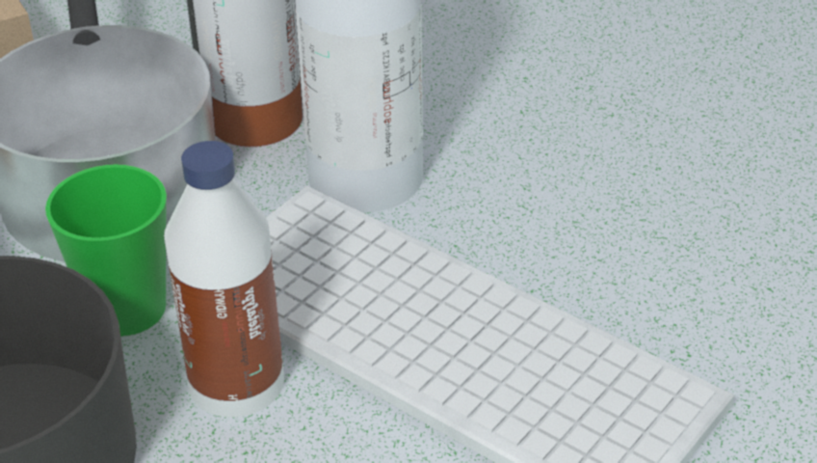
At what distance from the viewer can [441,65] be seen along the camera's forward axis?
125.6cm

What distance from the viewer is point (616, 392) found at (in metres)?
0.95

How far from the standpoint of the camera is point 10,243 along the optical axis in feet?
3.58

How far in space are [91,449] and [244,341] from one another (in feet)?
0.38

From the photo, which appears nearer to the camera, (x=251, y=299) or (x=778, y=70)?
(x=251, y=299)

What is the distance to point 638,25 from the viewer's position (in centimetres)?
129.8

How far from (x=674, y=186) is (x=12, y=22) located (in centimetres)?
54.2

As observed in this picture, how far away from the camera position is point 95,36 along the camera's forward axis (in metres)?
1.14

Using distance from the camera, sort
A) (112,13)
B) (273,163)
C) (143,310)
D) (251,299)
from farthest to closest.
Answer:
(112,13)
(273,163)
(143,310)
(251,299)

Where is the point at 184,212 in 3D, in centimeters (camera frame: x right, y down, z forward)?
(-13.1, -1.1, 87.1)

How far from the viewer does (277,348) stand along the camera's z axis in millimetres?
950

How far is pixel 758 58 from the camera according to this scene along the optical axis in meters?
1.26

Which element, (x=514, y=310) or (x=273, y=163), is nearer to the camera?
(x=514, y=310)

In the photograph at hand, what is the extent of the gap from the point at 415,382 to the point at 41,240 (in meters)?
0.30

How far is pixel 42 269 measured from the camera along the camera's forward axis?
933mm

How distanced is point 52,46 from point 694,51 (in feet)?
1.74

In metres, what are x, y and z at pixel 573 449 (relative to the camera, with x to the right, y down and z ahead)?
(0.101, 0.134, 0.913)
